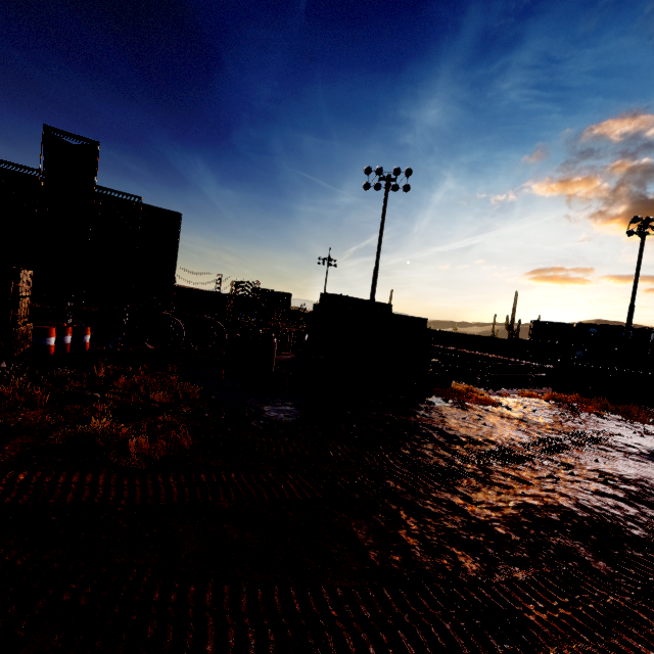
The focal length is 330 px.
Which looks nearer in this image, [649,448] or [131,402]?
[131,402]

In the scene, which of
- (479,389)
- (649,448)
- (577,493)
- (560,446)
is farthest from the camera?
(479,389)

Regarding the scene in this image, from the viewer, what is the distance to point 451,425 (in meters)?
8.50

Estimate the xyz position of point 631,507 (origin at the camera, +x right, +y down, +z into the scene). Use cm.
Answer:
(471, 279, 507)

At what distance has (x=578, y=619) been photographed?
306 cm

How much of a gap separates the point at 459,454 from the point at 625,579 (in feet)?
10.1

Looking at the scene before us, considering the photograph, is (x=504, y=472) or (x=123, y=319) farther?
(x=123, y=319)

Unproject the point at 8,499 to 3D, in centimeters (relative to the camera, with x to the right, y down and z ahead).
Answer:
(-355, 192, 364)

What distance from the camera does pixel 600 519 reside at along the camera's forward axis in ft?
15.0

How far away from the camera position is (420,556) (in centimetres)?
362

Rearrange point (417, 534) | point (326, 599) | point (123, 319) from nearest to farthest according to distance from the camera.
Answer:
point (326, 599) < point (417, 534) < point (123, 319)

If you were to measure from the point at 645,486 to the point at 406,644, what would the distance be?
5847 mm

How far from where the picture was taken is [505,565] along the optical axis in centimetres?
364

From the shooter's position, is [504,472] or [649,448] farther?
[649,448]

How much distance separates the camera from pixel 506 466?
20.6 ft

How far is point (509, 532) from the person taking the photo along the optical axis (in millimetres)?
4160

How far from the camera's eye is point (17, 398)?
250 inches

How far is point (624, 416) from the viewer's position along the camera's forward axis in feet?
43.4

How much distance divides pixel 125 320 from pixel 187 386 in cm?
2579

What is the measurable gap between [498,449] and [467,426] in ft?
4.81

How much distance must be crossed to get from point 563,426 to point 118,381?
12895mm

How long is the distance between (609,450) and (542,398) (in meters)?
6.15

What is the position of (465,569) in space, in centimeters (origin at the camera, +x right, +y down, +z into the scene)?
(148, 260, 350)
